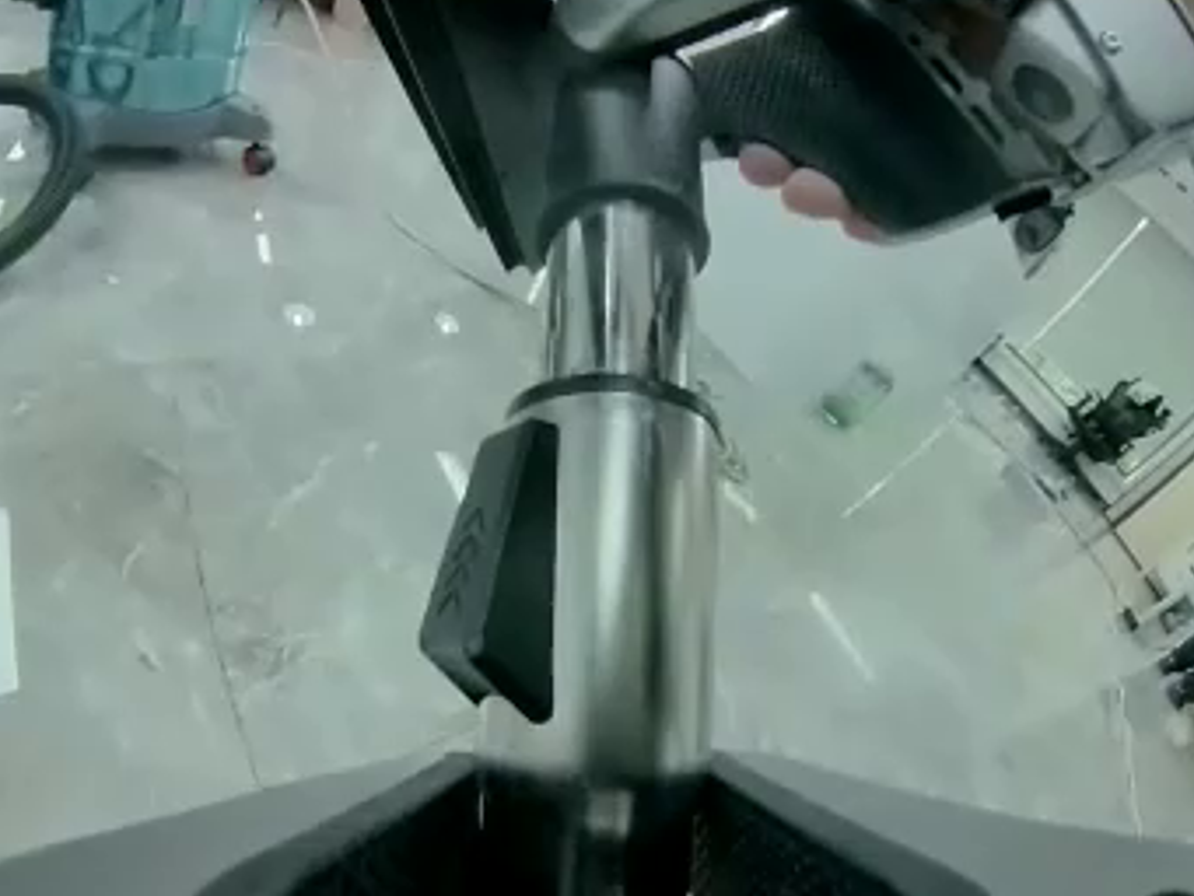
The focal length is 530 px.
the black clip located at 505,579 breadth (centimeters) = 2.1
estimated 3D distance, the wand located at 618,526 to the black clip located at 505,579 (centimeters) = 2.2
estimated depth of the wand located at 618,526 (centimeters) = 9.5
